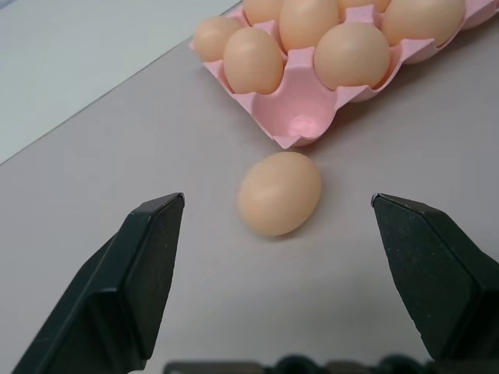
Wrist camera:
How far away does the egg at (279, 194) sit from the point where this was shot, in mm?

143 mm

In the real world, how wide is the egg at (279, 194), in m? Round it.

0.04 m

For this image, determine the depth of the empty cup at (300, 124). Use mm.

193 mm

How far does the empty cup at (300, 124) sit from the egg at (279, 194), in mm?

68 mm

